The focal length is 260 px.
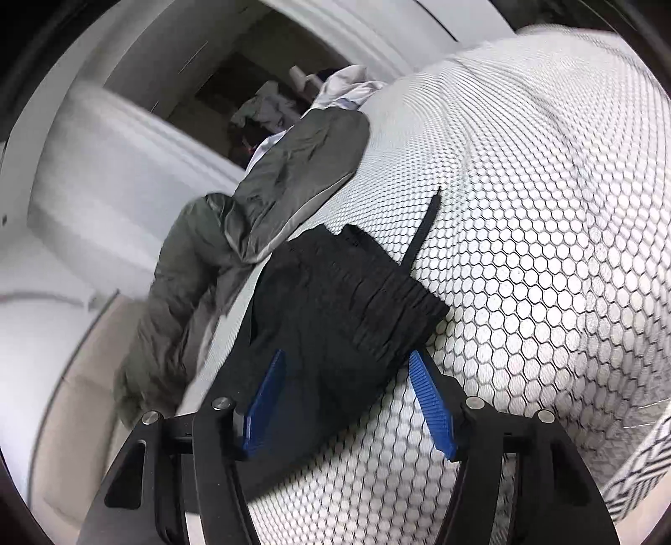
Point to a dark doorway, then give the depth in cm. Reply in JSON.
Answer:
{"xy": [225, 85], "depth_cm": 288.9}

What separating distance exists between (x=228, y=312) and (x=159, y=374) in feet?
1.30

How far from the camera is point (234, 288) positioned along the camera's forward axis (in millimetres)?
774

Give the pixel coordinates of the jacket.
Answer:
[294, 176]

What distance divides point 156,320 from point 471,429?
1.04 meters

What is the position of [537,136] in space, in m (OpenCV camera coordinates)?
(0.165, -0.130, 0.148)

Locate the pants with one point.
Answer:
[336,319]

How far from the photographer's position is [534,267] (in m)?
0.12

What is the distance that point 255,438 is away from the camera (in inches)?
2.73

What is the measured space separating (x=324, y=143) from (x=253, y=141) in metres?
3.25

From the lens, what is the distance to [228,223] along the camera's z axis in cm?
78.3

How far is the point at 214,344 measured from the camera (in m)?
0.75

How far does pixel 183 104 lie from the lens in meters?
2.70

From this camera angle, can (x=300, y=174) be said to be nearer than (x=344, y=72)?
Yes

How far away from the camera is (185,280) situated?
838 millimetres

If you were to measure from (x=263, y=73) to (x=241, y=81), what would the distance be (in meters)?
0.37

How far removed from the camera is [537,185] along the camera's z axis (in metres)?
0.14

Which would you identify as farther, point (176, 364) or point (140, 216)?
point (140, 216)

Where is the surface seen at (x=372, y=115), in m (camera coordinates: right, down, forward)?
(0.082, -0.537, 0.682)
